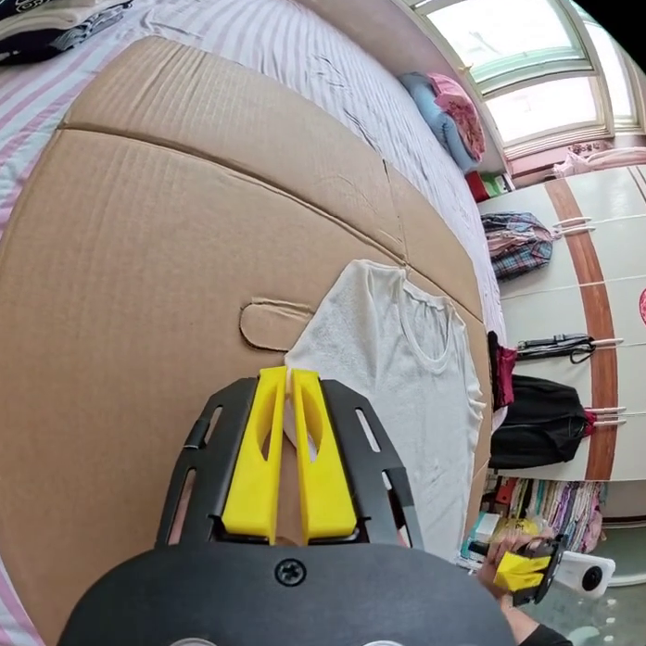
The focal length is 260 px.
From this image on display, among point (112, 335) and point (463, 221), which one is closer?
point (112, 335)

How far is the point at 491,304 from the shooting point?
156.2 centimetres

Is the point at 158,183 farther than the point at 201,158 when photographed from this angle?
No

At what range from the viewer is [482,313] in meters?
1.183

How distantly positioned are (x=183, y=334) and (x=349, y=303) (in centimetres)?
24.8

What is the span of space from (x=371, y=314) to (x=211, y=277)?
0.244 meters

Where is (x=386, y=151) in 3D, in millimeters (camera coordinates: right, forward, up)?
(237, 812, 598)

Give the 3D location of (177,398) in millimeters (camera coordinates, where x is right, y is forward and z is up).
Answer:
(-129, 200, -64)

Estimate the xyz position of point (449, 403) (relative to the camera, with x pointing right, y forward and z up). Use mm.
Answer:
(344, 635, -199)

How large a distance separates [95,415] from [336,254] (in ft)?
1.229

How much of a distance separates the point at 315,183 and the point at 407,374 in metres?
0.375

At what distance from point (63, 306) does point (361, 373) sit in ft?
1.231

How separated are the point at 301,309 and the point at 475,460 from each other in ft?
3.054

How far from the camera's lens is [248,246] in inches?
11.53

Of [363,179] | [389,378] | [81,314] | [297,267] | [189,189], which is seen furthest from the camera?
[363,179]

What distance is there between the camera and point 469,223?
1.636 m

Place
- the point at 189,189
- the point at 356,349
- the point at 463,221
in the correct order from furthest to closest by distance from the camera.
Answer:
the point at 463,221, the point at 356,349, the point at 189,189

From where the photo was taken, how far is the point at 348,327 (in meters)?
0.386

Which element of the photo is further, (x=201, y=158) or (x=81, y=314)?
(x=201, y=158)

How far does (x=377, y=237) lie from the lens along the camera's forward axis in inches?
20.24

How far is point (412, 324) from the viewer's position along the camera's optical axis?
540 mm

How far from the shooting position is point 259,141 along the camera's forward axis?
1.125 feet

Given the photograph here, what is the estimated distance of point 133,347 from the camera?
183 mm
